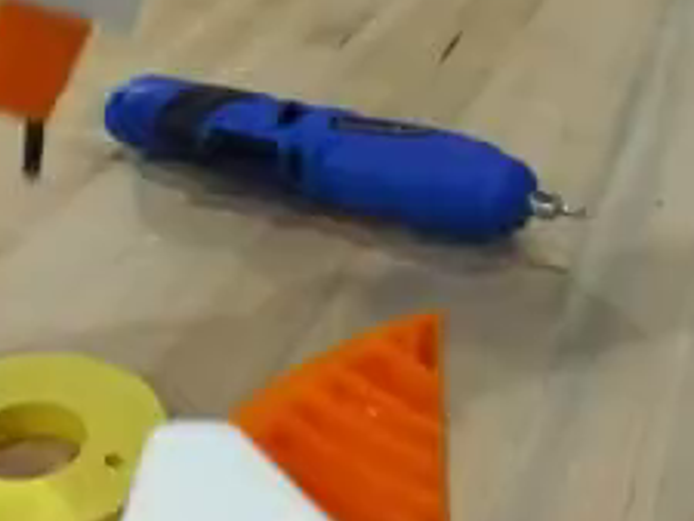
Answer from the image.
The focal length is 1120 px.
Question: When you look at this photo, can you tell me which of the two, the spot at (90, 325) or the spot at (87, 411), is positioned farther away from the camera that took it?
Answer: the spot at (90, 325)

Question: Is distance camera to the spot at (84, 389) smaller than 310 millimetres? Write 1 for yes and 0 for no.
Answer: 0

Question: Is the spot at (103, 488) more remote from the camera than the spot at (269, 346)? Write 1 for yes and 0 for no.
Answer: 0

